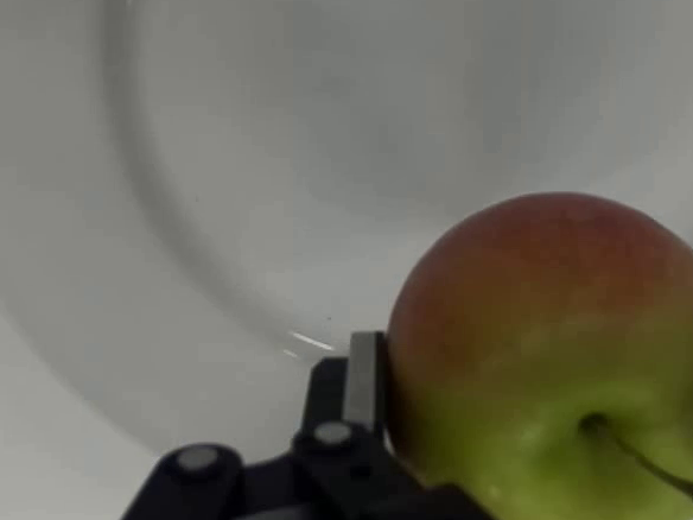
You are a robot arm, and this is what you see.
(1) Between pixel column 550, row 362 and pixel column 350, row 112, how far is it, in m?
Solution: about 0.102 m
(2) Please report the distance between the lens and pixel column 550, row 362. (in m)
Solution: about 0.132 m
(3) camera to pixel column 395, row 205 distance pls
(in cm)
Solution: about 21.8 cm
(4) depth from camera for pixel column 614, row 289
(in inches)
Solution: about 5.3 in
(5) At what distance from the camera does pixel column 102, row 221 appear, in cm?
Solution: about 21.2 cm
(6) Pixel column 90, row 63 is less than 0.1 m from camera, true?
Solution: no
